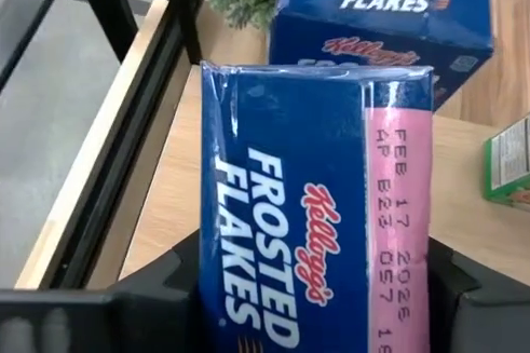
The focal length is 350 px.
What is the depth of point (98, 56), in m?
1.247
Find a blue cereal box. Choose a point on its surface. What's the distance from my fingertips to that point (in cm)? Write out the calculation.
Where the fingertips would meet: pixel (306, 222), depth: about 11.0 cm
Blue cereal box: pixel (378, 14), depth: about 11.2 cm
Ahead = object depth - fingertip depth = 11.2 - 11.0 = 0.2 cm
Right of the fingertips: about 2.3 cm
Down from the fingertips: about -6.6 cm
Distance = sqrt(ahead^2 + right^2 + down^2) = sqrt(0.2^2 + 2.3^2 + (-6.6)^2) = 7.0 cm
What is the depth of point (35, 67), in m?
1.213
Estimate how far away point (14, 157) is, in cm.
109.5
